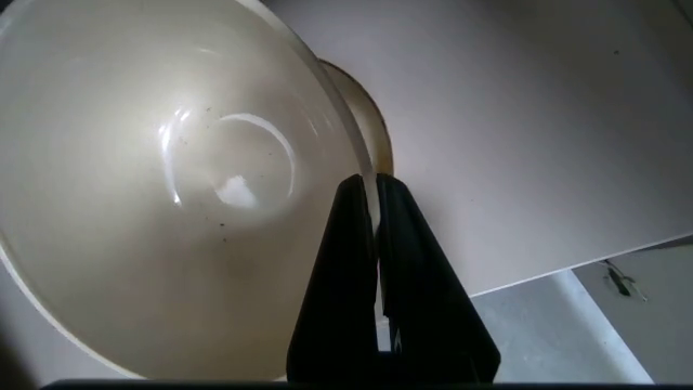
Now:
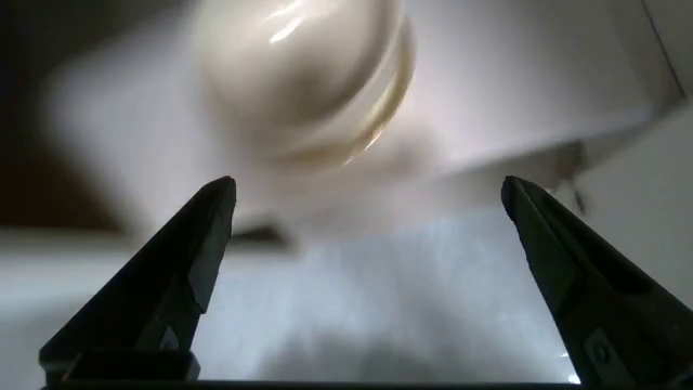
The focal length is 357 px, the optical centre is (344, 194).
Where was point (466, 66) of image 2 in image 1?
[479, 180]
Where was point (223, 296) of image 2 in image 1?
out of view
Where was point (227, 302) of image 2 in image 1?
out of view
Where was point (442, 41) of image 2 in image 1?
[438, 143]
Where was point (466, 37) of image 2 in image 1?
[472, 136]
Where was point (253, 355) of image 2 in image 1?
out of view
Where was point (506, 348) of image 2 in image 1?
out of view
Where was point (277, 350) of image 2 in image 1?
out of view
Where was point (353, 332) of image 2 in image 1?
out of view
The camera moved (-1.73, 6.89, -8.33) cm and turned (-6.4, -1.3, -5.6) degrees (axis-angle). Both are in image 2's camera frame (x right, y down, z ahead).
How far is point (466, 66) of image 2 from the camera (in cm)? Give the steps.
Same point in image 1: (479, 180)
Lens distortion: small
Corrected for the turn = (479, 180) rotated by (6.4, 1.3, 5.6) degrees = (492, 153)
Parallax in y = 153 - 66 = 87 px
Pixels from centre = 153 - 194 = -41 px
Depth = (focal length * move down - pixels from centre * move ahead) / parallax = (357 * 6.89 - (-41) * (-8.33)) / 87 = (2459.73 - 341.53) / 87 = 2118.2 / 87 = 24.3 cm
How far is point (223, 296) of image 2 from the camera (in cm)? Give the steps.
Same point in image 1: out of view, so can't triangulate
Depth by eye: about 76.2 cm
